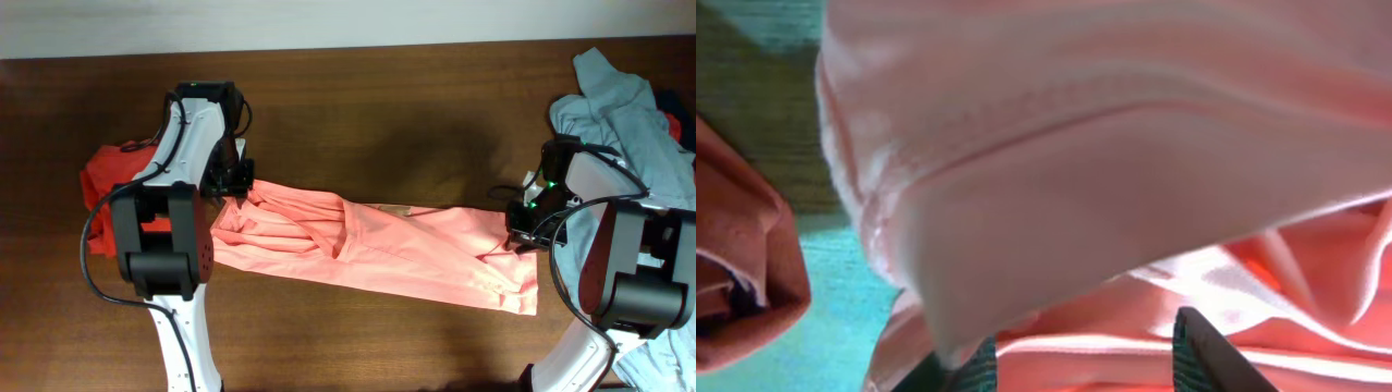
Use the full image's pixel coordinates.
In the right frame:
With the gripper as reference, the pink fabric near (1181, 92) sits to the right.
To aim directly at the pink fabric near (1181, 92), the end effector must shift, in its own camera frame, up.
